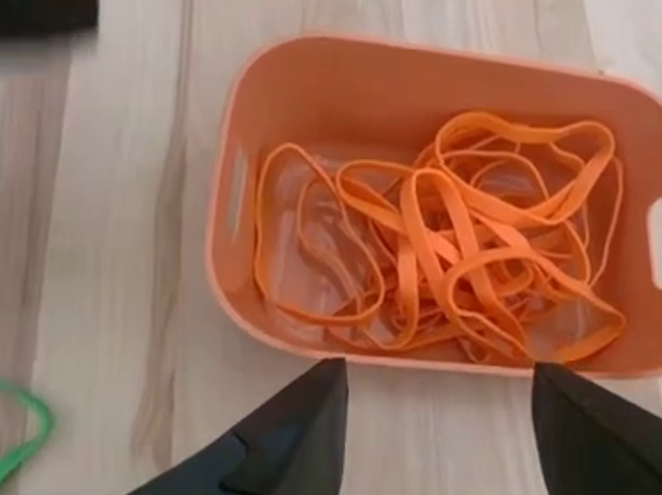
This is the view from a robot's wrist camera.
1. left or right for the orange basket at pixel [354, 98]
left
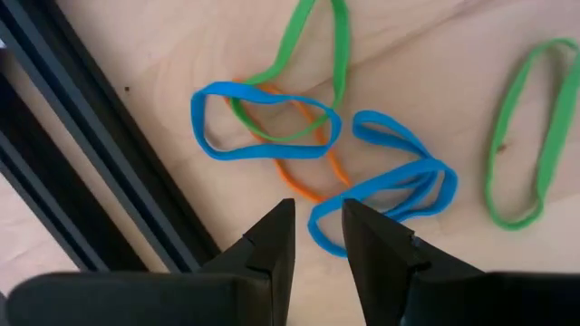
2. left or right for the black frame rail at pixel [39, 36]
left
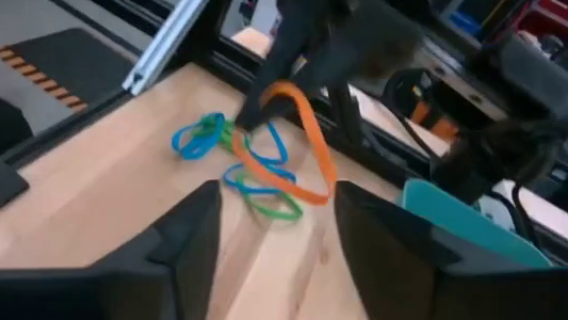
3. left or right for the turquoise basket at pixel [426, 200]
right
